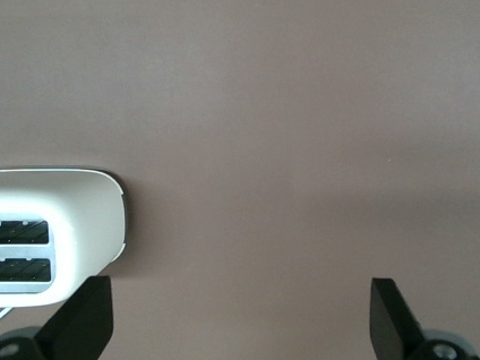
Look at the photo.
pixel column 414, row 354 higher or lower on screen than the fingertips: Lower
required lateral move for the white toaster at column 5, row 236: Left
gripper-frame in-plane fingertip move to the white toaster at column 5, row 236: 29.3cm left and 7.9cm down
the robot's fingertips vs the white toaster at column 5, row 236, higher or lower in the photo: Lower
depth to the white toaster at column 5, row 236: 50.0cm
